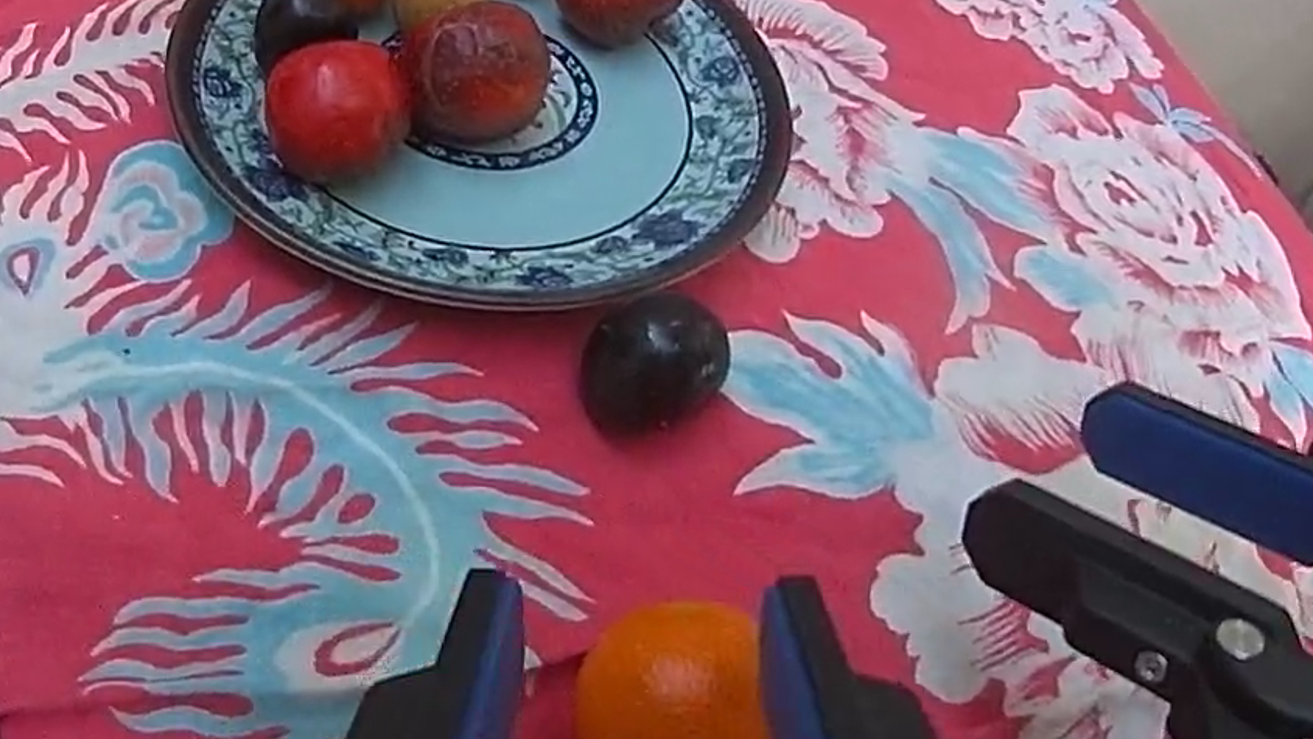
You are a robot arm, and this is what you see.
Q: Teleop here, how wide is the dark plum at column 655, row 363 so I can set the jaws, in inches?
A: 1.2
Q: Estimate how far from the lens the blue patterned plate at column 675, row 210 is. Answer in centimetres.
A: 21.3
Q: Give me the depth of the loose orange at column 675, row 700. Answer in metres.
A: 0.129
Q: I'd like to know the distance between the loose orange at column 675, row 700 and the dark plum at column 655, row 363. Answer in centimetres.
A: 6.3
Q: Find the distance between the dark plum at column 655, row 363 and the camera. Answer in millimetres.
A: 171
